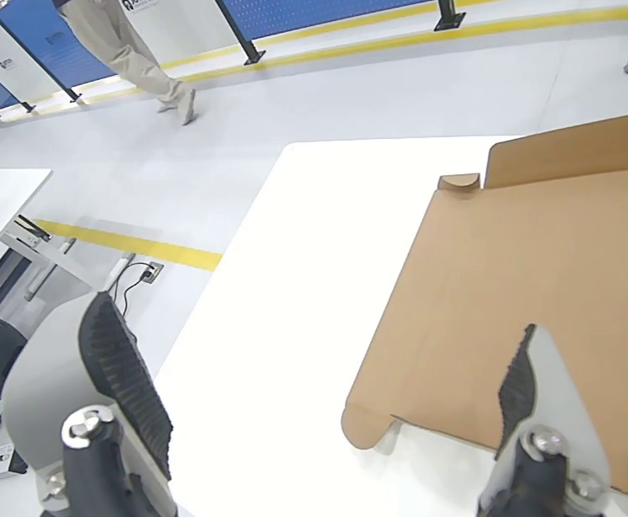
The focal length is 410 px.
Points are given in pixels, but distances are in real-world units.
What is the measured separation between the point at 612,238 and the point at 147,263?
2123 mm

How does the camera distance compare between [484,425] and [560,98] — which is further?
[560,98]

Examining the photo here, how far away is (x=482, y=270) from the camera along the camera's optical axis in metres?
0.435

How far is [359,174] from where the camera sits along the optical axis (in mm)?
635

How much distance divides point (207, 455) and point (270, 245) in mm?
315

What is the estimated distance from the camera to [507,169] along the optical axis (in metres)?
0.469

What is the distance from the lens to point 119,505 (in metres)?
0.068

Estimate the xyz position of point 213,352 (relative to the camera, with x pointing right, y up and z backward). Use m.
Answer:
(-0.144, -0.134, -0.571)

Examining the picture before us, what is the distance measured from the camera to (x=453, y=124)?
1.788 metres

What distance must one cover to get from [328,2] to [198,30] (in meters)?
1.170

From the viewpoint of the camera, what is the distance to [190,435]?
1.680 ft

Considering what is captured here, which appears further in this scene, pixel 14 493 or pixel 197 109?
pixel 197 109

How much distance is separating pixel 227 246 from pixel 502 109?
1.362 meters

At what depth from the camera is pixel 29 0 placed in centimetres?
365.1

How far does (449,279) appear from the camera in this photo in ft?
1.490

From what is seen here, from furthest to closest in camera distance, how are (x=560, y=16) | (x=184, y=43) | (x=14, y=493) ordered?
(x=184, y=43) → (x=560, y=16) → (x=14, y=493)

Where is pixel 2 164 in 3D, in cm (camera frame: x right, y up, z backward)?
(-334.1, 100.9, -447.2)

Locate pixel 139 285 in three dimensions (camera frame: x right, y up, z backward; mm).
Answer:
(-896, -137, -2105)

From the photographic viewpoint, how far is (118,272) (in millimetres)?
2191

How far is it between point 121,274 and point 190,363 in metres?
1.838

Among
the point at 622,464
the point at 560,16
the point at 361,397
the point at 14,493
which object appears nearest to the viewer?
the point at 622,464

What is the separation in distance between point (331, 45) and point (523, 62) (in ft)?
4.123

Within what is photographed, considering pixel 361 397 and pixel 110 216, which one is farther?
pixel 110 216
